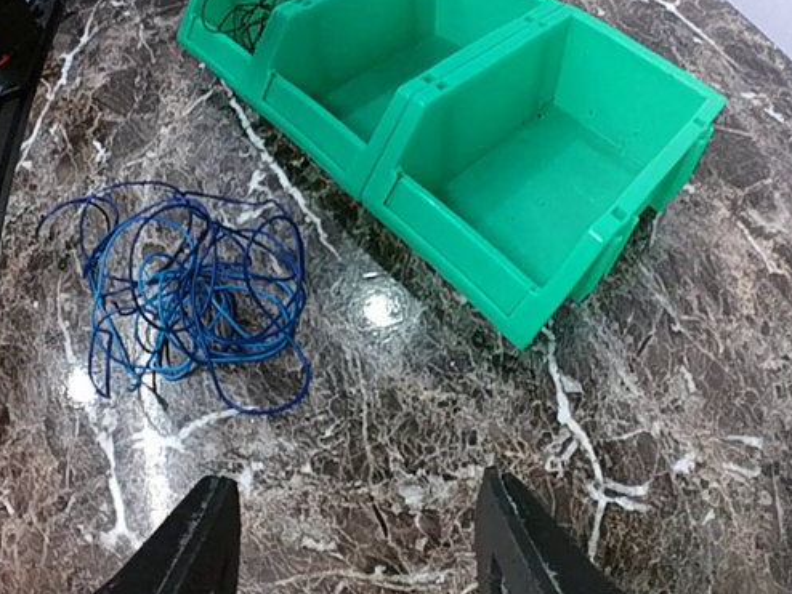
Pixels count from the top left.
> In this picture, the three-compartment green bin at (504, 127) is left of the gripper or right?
I'd say right.
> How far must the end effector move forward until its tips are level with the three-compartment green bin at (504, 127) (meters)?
About 0.271 m along the axis.
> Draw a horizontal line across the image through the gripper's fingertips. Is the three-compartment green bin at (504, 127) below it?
No.
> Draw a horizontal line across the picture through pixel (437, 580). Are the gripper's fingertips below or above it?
In the picture, the gripper's fingertips are above pixel (437, 580).
